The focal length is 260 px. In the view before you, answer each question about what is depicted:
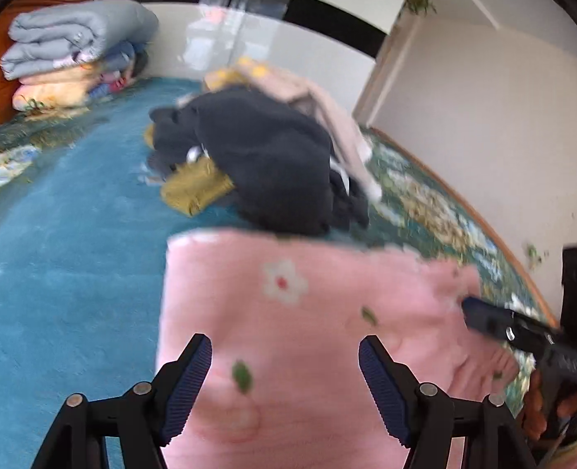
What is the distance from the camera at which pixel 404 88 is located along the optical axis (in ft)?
8.392

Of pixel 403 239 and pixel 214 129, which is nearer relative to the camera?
pixel 214 129

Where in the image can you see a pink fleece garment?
(299,309)

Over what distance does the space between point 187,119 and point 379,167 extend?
2.168ft

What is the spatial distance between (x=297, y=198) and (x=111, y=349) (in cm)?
26.0

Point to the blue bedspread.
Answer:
(51, 268)

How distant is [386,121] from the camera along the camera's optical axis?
2894mm

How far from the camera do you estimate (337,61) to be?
1597 mm

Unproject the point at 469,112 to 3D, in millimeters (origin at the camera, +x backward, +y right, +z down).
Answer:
(-1791, 1731, -1251)

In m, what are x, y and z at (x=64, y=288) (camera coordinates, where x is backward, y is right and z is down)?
(-0.177, -0.225, 0.045)

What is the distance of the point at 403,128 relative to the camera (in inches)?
103.58

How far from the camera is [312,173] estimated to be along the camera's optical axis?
324 millimetres

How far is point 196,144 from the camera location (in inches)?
13.14

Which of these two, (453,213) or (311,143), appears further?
(453,213)

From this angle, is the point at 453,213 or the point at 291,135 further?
the point at 453,213

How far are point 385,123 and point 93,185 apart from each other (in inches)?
131.74

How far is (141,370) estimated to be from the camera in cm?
15.9

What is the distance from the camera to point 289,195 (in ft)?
1.013

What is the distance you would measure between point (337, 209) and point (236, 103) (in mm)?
225

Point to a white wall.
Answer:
(485, 143)
